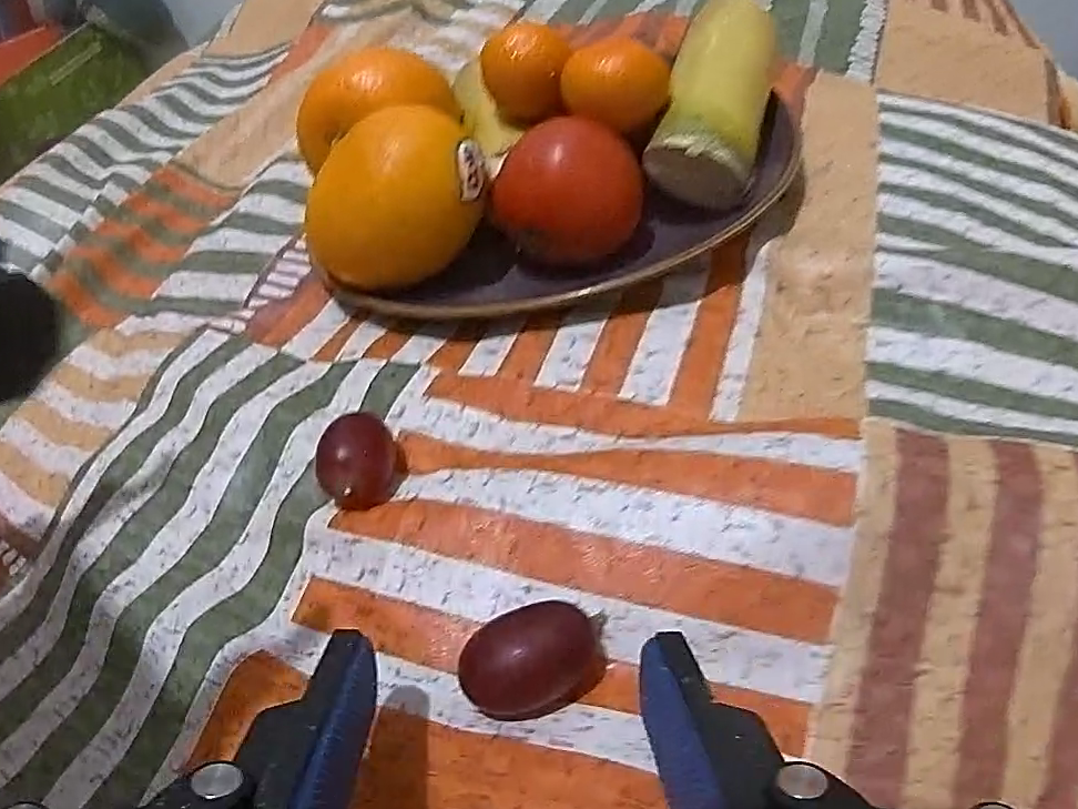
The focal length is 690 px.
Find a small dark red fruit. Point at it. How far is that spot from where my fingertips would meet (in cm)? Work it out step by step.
Where the fingertips would meet: pixel (508, 674), depth ≈ 12.9 cm
Small dark red fruit: pixel (358, 453), depth ≈ 16.1 cm
Forward = object depth − fingertip depth = 16.1 − 12.9 = 3.2 cm
Right of the fingertips ≈ -3.5 cm
Down from the fingertips ≈ -4.4 cm
Total distance = √(forward² + right² + down²) = √(3.2² + (-3.5)² + (-4.4)²) = 6.5 cm
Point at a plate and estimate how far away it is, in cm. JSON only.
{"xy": [488, 282], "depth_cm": 21.5}
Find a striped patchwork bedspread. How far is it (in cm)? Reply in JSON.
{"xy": [951, 463], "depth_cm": 12.5}
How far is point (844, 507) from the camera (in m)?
0.129
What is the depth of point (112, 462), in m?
0.199
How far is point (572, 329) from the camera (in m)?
0.192
